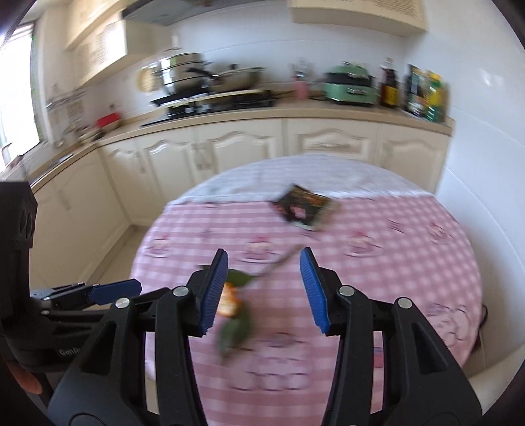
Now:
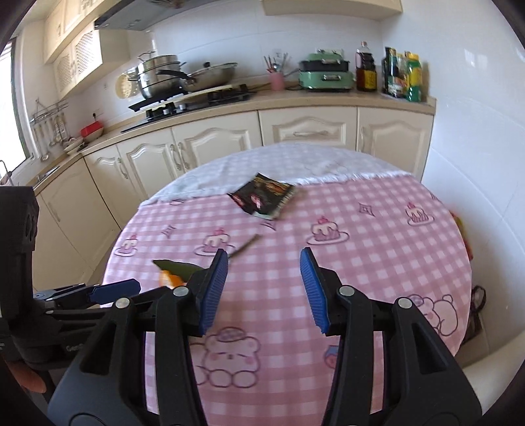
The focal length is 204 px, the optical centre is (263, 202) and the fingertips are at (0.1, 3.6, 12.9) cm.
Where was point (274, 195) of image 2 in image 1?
[313, 207]
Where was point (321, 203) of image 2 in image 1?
[357, 217]
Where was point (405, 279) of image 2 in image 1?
[428, 291]
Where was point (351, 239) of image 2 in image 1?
[383, 253]
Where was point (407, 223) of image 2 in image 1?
[430, 240]
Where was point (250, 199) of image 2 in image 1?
[289, 208]
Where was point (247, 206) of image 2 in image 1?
[289, 216]
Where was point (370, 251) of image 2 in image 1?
[400, 265]
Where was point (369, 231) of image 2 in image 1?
[398, 246]
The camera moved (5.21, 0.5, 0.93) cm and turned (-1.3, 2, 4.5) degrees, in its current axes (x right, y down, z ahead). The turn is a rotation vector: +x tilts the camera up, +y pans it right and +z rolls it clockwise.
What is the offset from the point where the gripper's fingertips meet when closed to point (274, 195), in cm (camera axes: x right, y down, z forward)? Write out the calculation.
Same point in image 1: (313, 207)
Lens distortion: small
Corrected for the turn = (313, 207) rotated by (1.3, -2, -4.5) degrees = (306, 199)
Shift in x = 306 − 274 = 32 px
Pixels from centre = 306 − 263 = 43 px
Depth = (focal length × move right − pixels from centre × move ahead) ÷ shift = (204 × 5.21 − 43 × 0.93) ÷ 32 = (1062.84 − 39.99) ÷ 32 = 1022.85 ÷ 32 = 32.0 cm
Right of the camera = (x − centre x) × depth ÷ focal length = (274 − 263) × 32.0 ÷ 204 = 1.7 cm
Down from the camera = (y − centre y) × depth ÷ focal length = (195 − 202) × 32.0 ÷ 204 = -1.1 cm
From the fingertips = (right, down, depth) − fingertips = (1.7, -1.1, 32.0) − (0.1, 3.6, 12.9) = (1.6, -4.7, 19.1) cm
Is that point where the fingertips would close? no
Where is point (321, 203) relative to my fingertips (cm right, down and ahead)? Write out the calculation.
Same point in image 1: (357, 217)
Lens distortion: too large to triangulate
Depth by eye ≈ 30.2 cm
Right of the camera ≈ 8.8 cm
Down from the camera ≈ 0.1 cm
From the fingertips = (right, down, depth) − fingertips = (8.8, 0.1, 30.2) − (0.1, 3.6, 12.9) = (8.7, -3.5, 17.3) cm
Is that point where the fingertips would close? no
